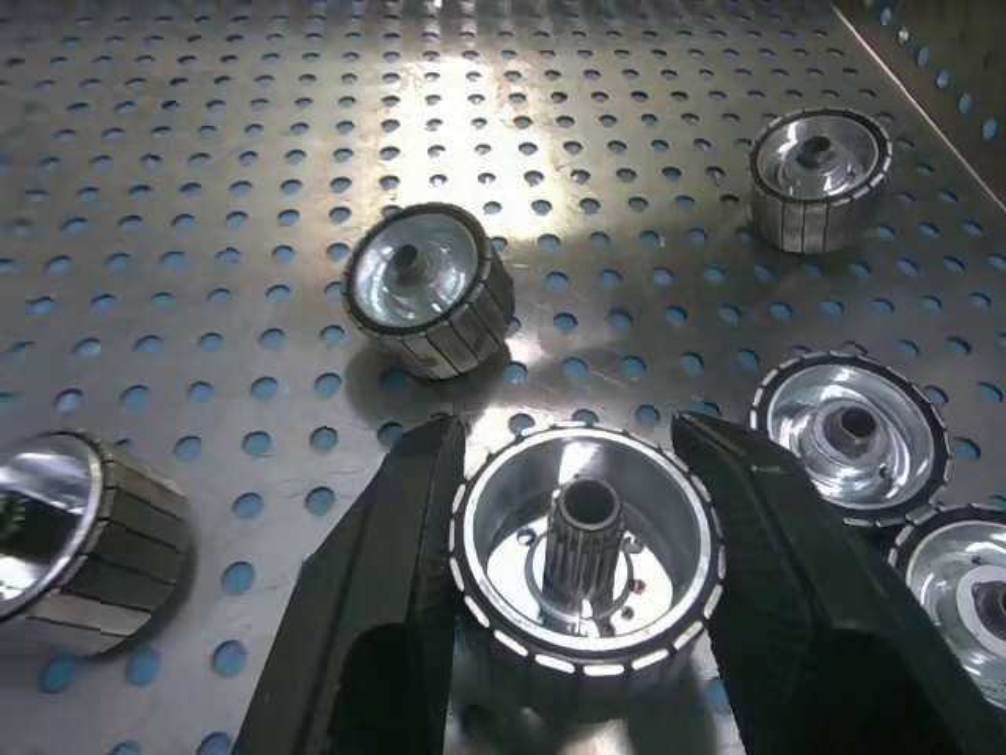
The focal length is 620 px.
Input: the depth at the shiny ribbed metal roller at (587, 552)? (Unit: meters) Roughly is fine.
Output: ~0.08 m
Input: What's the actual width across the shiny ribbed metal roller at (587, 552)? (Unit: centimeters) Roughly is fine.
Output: ~3 cm
